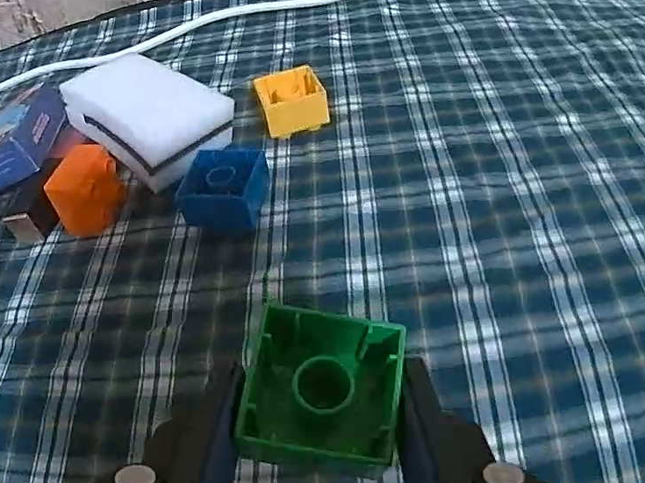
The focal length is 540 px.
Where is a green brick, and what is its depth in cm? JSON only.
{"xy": [318, 404], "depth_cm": 11.5}
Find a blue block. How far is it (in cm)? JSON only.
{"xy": [221, 195], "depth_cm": 22.3}
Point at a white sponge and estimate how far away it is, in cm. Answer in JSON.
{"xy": [139, 107], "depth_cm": 24.7}
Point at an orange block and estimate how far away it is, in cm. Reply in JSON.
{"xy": [85, 190], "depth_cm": 22.4}
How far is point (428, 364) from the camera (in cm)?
17.4
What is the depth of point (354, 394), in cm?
10.5
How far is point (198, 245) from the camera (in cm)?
22.7
